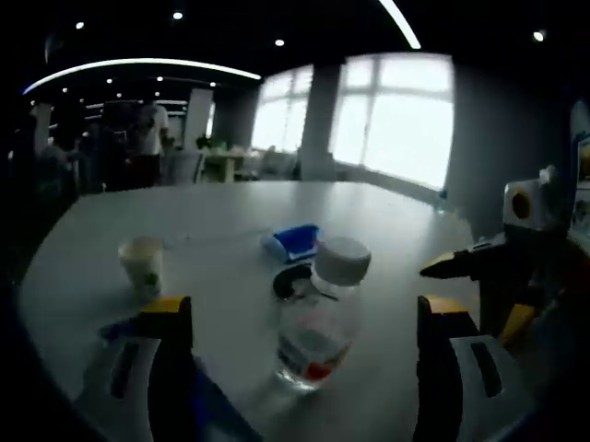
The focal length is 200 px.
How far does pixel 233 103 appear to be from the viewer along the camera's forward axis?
463.9cm

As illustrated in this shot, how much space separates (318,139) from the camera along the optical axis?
2881mm

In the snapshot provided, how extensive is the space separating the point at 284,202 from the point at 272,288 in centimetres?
53.2

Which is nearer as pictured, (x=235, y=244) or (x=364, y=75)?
(x=235, y=244)

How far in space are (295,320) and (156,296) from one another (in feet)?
0.765

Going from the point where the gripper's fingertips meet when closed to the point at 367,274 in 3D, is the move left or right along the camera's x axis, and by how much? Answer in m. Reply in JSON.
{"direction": "right", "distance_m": 0.139}

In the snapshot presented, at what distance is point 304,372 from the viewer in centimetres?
11.4

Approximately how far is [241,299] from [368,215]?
2.238ft

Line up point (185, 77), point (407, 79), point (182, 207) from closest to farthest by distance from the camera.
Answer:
point (182, 207), point (407, 79), point (185, 77)

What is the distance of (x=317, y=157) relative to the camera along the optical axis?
5.232ft

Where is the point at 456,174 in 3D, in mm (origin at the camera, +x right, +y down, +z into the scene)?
(1626, -438, 1558)

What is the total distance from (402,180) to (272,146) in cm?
185.2

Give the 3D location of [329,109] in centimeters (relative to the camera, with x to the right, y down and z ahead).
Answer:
(41.1, -163.3, 265.6)

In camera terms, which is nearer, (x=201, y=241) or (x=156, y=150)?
(x=201, y=241)

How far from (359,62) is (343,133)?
48.48 inches

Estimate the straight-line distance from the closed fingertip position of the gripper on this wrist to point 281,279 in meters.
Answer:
0.213

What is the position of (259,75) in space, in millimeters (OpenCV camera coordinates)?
(-955, -3104, 3451)

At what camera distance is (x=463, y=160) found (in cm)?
147.6

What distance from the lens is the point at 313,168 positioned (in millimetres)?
1541

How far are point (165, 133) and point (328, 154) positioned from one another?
80.57 inches

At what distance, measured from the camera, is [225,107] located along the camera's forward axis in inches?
195.57

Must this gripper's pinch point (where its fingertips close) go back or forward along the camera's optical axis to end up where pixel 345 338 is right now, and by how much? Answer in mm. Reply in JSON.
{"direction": "back", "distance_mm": 19}

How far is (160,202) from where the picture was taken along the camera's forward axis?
22.51 inches

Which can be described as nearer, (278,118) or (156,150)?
(156,150)

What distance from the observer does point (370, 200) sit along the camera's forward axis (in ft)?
3.805

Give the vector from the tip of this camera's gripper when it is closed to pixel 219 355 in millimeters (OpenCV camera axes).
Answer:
(-92, 110, 43)

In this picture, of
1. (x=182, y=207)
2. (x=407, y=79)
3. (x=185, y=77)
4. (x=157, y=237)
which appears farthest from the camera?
(x=185, y=77)
